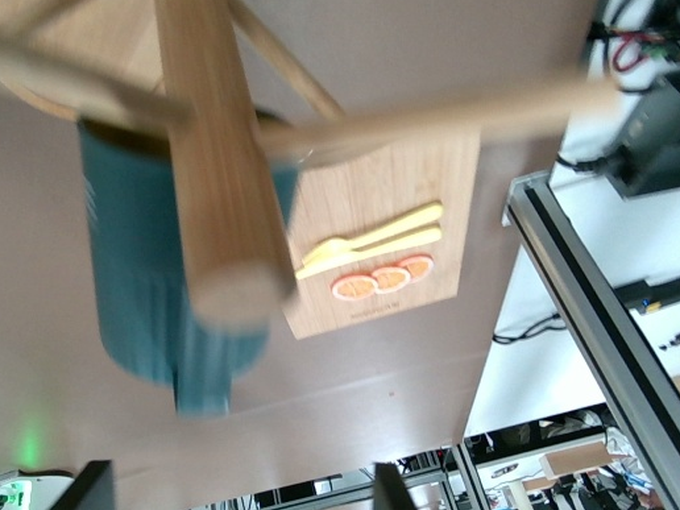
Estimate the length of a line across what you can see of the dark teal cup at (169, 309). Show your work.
Actual span ≈ 10.5 cm
Endpoints: (80, 141), (224, 413)
Apparent span = √((224 − 80)² + (413 − 141)²) = 308 px
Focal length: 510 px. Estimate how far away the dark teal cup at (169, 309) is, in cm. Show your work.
Depth = focal length × actual span / apparent span = 510 × 10.5 / 308 = 17.4 cm
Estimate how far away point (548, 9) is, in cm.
39.0
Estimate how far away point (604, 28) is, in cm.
41.7
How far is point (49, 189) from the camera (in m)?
0.447
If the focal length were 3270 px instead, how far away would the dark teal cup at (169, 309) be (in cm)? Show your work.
Depth = focal length × actual span / apparent span = 3270 × 10.5 / 308 = 111.5 cm
